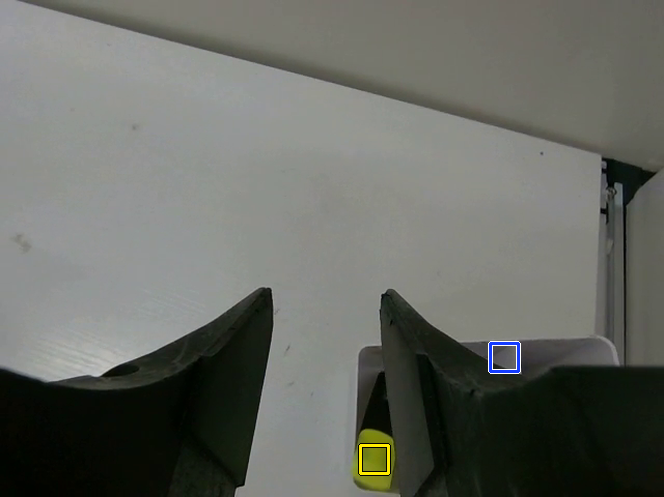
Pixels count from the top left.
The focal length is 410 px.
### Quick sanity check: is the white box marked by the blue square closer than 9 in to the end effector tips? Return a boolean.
True

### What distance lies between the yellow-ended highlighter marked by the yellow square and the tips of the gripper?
6.4 in.

